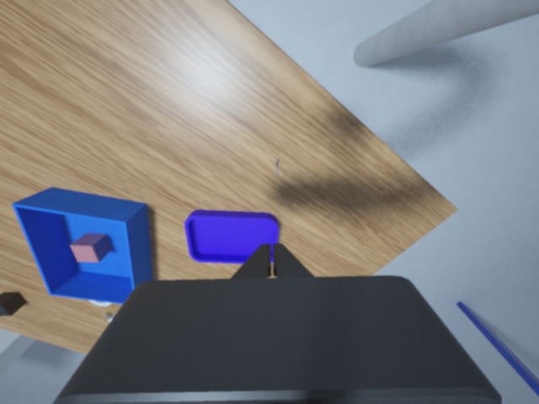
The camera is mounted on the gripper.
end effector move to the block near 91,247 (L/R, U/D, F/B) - 305mm left; 127mm down; 156mm forward
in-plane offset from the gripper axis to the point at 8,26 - 313mm left; 178mm up
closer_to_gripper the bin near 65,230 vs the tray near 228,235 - The tray
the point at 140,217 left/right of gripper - Left
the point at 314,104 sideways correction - 62mm right
